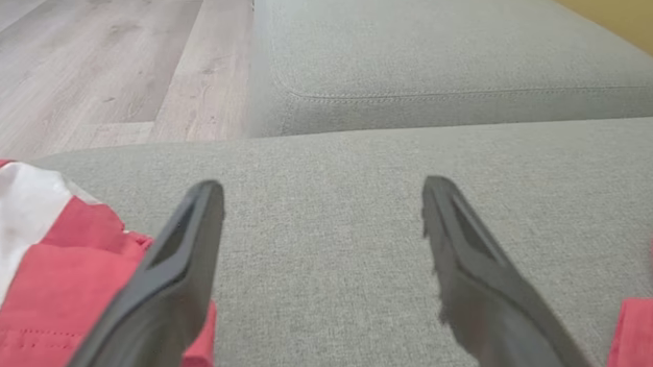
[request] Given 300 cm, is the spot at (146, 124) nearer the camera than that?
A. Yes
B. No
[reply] A. Yes
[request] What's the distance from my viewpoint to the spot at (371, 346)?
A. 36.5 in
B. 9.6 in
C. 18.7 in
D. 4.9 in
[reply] B. 9.6 in
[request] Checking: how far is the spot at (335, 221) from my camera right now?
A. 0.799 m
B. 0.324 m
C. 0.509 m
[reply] B. 0.324 m
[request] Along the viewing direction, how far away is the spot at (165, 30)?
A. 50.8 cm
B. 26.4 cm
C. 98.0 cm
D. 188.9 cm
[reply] D. 188.9 cm
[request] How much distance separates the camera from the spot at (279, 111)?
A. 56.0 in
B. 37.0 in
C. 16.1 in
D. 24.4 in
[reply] D. 24.4 in
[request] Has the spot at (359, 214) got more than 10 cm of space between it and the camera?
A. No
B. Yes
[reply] B. Yes
